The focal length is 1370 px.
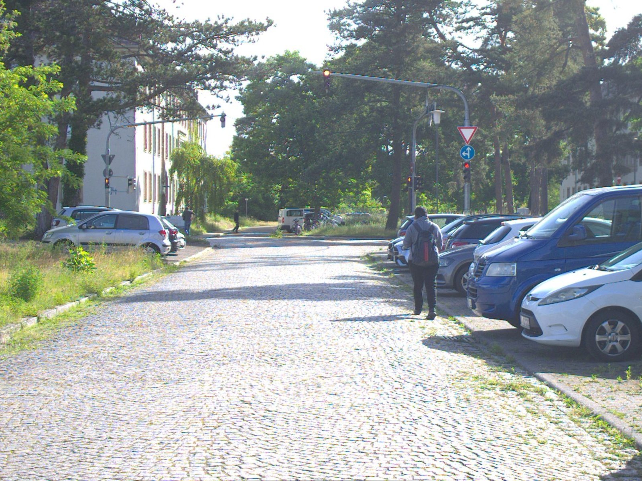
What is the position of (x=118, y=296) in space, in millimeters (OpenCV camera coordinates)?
(-3715, 1012, 25299)

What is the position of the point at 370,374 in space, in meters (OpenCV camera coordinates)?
(0.48, 1.30, 13.41)

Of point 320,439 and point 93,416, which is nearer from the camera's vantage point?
point 320,439

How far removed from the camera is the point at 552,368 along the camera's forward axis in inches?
562

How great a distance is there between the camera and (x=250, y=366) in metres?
13.6

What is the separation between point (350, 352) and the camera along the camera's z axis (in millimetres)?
15128

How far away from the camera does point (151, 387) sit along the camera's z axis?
11.9 meters

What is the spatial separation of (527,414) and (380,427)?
171 cm

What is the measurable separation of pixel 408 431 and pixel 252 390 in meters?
2.44

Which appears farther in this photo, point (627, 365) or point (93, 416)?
point (627, 365)

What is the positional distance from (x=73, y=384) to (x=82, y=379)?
15.0 inches

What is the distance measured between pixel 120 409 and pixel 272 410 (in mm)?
1156

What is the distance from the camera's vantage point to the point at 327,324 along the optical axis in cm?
1867

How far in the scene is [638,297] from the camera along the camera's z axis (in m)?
14.7

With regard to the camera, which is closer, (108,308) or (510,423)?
(510,423)

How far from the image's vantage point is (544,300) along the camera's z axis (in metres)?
15.2

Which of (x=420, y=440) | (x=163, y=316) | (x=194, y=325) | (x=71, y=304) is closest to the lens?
(x=420, y=440)

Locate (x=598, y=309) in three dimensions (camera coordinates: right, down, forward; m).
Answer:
(2.98, 0.74, 14.74)

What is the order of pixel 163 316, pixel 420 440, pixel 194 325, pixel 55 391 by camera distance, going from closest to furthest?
1. pixel 420 440
2. pixel 55 391
3. pixel 194 325
4. pixel 163 316

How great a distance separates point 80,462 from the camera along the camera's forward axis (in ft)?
27.2

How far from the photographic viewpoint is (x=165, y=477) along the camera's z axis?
7.77m

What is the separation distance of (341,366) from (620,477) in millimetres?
5523

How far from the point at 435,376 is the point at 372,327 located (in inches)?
200
